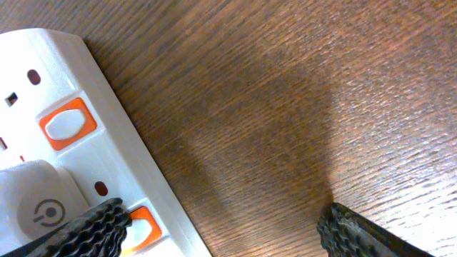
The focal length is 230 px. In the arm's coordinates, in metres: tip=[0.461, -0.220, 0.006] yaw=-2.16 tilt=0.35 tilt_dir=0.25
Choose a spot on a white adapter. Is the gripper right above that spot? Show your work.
White adapter: at (38, 207)
Where the gripper would land: (234, 196)
Offset right in the image ~ -0.055 m
Offset up in the image ~ 0.012 m, after correcting for the viewing angle (in raw pixels, the point is below the landing spot)
Image right, in the arm's axes = (cos(yaw), sin(yaw)) = (cos(-2.16), sin(-2.16)) = (-0.556, -0.831)
Image up, in the arm's axes = (-sin(yaw), cos(yaw)) = (0.831, -0.556)
Move = offset right * image right + offset up * image up = -0.055 * (-0.556, -0.831) + 0.012 * (0.831, -0.556) = (0.041, 0.039) m
Target = tip + move = (0.461, -0.220) + (0.041, 0.039) = (0.502, -0.181) m
Distance to move = sqrt(0.041**2 + 0.039**2) = 0.057 m
Lined up (within 0.02 m)? 0.057 >= 0.02, so no
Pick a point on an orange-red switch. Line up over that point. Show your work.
Orange-red switch: at (143, 227)
Where the gripper would land: (234, 196)
Offset right in the image ~ -0.035 m
Offset up in the image ~ -0.008 m
Image right, in the arm's axes = (cos(yaw), sin(yaw)) = (cos(-2.16), sin(-2.16)) = (-0.556, -0.831)
Image up, in the arm's axes = (-sin(yaw), cos(yaw)) = (0.831, -0.556)
Move = offset right * image right + offset up * image up = -0.035 * (-0.556, -0.831) + (-0.008) * (0.831, -0.556) = (0.013, 0.034) m
Target = tip + move = (0.461, -0.220) + (0.013, 0.034) = (0.474, -0.186) m
Distance to move = sqrt(0.013**2 + 0.034**2) = 0.036 m
Lined up already (within 0.02 m)? 0.036 >= 0.02, so no
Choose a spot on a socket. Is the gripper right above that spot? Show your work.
Socket: at (63, 143)
Where the gripper would land: (234, 196)
Offset right in the image ~ -0.067 m
Offset up in the image ~ 0.027 m
Image right, in the arm's axes = (cos(yaw), sin(yaw)) = (cos(-2.16), sin(-2.16)) = (-0.556, -0.831)
Image up, in the arm's axes = (-sin(yaw), cos(yaw)) = (0.831, -0.556)
Move = offset right * image right + offset up * image up = -0.067 * (-0.556, -0.831) + 0.027 * (0.831, -0.556) = (0.060, 0.041) m
Target = tip + move = (0.461, -0.220) + (0.060, 0.041) = (0.521, -0.179) m
Distance to move = sqrt(0.060**2 + 0.041**2) = 0.073 m
Lined up (within 0.02 m)? 0.073 >= 0.02, so no
